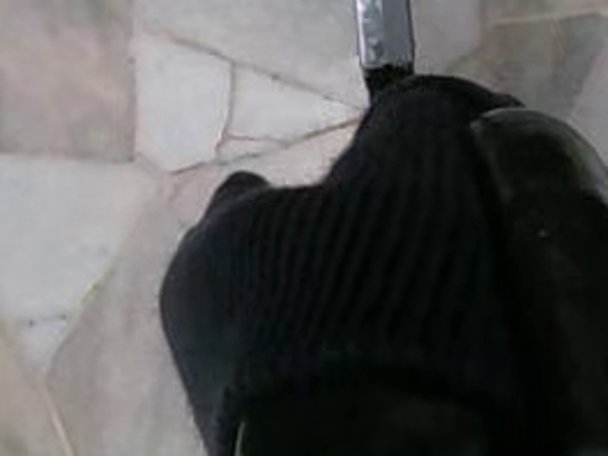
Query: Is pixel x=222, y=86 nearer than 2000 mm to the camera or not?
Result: yes
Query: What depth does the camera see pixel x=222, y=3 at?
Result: I'd estimate 690 mm.
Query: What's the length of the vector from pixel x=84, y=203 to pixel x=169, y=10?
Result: Looks like 158 mm.
